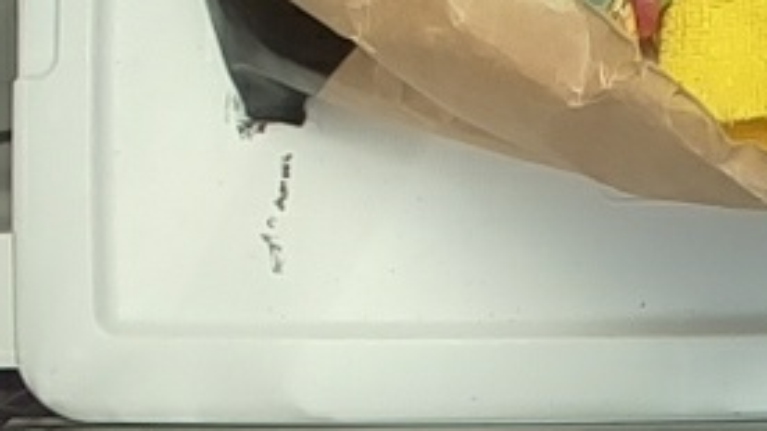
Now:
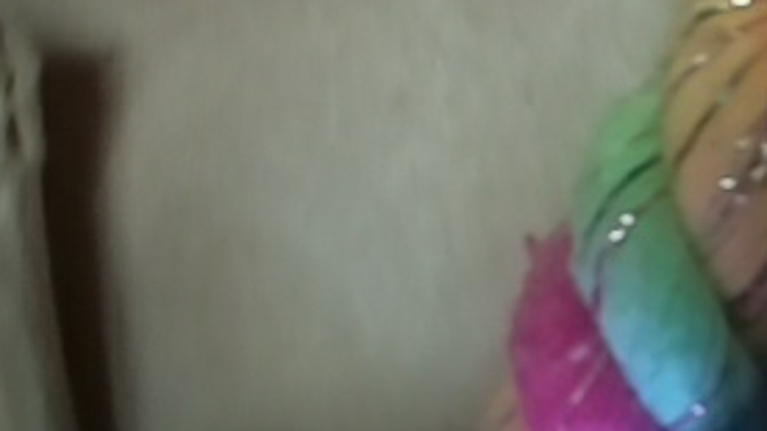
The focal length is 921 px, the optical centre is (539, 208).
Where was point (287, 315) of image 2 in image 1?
out of view
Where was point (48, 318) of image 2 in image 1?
out of view
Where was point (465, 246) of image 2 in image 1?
out of view
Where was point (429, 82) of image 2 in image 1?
out of view
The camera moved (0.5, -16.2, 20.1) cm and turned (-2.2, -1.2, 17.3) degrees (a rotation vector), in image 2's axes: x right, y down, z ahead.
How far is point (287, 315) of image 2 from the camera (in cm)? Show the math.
In image 1: out of view, so can't triangulate
Depth ≈ 7.4 cm
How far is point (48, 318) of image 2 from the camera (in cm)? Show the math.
In image 1: out of view, so can't triangulate
Depth ≈ 7.4 cm
